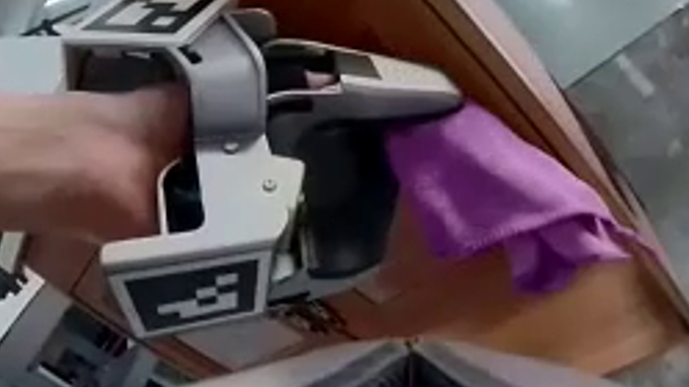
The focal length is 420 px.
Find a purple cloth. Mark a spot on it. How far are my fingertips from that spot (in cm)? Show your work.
Where the fingertips would meet: pixel (383, 337), depth ~ 10.7 cm
Purple cloth: pixel (485, 186), depth ~ 20.7 cm
Ahead = object depth - fingertip depth = 20.7 - 10.7 = 10.0 cm
Right of the fingertips ~ 4.5 cm
Down from the fingertips ~ -3.0 cm
Distance = sqrt(ahead**2 + right**2 + down**2) = sqrt(10.0**2 + 4.5**2 + (-3.0)**2) = 11.4 cm
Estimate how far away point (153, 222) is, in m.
0.139
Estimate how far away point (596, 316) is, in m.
0.552
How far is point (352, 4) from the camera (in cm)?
23.3
